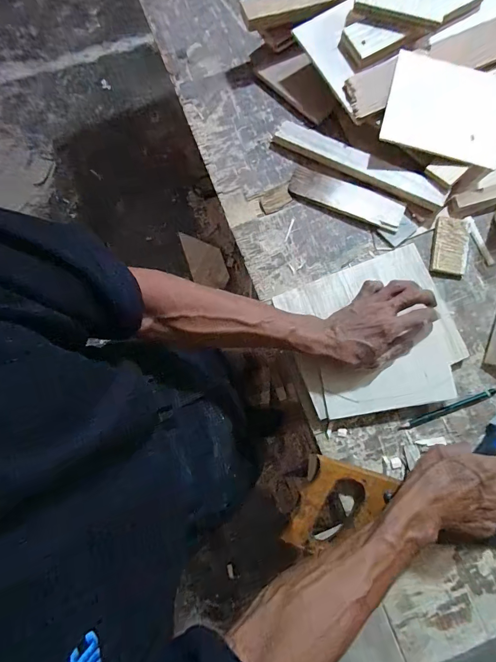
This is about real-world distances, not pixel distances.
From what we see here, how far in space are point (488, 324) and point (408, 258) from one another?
142 mm

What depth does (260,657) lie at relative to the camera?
0.874 feet

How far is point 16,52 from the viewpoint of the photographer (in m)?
1.987

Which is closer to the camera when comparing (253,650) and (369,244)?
(253,650)

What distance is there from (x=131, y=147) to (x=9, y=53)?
1.030 metres

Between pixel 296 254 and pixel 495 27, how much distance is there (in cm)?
44.9

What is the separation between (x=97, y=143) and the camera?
5.697 ft

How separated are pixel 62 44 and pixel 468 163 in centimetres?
234.0

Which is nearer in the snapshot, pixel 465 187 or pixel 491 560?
pixel 491 560

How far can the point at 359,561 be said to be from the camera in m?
0.303

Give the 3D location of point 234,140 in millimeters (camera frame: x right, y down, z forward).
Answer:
(-16, -298, 538)

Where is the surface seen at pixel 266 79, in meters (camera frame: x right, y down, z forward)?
(0.034, -0.398, 0.539)

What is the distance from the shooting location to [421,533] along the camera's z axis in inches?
12.43

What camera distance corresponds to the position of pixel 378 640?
0.393m

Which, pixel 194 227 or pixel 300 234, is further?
pixel 194 227

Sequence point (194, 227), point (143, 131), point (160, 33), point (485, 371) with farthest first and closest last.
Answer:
point (143, 131), point (194, 227), point (160, 33), point (485, 371)

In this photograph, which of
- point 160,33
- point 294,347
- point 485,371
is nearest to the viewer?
point 294,347

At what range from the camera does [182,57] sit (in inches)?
22.80

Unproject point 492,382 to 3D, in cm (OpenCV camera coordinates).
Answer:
(32.5, 6.9, 42.1)

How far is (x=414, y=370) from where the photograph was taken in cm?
41.9

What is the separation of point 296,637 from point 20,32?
2815 mm

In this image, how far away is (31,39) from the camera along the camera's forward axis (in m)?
1.980

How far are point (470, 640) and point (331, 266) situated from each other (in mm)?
486
